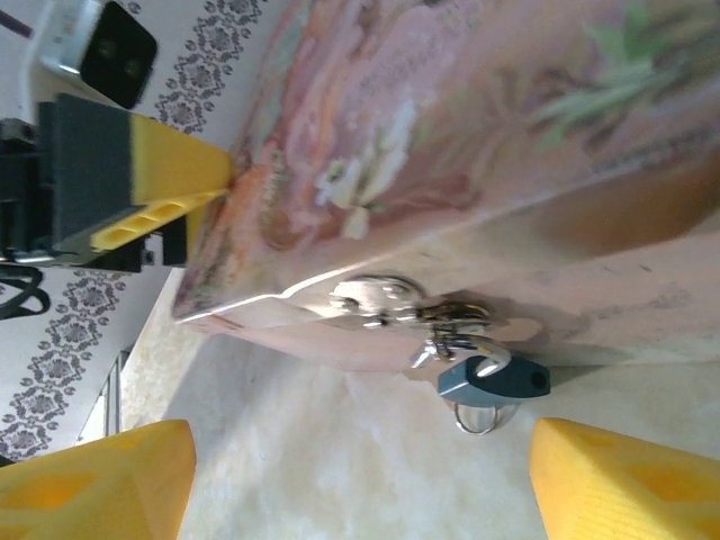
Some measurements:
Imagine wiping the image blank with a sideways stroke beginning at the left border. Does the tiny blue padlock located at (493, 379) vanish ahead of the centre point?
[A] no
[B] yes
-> [A] no
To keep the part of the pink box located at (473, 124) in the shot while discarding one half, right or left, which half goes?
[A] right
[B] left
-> [B] left
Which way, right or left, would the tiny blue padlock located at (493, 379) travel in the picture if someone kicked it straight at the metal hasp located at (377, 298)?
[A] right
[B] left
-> [B] left
